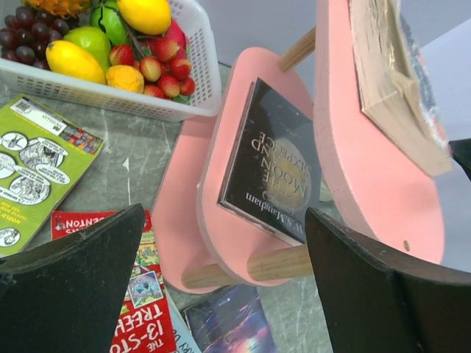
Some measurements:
Gripper shoves the lime-green book sideways, camera view: which way does it go, left or right? Format: JSON
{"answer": "left"}

If the lime-green book were slid right in the camera's view with the gripper held still, would the two get closer? Format: JSON
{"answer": "yes"}

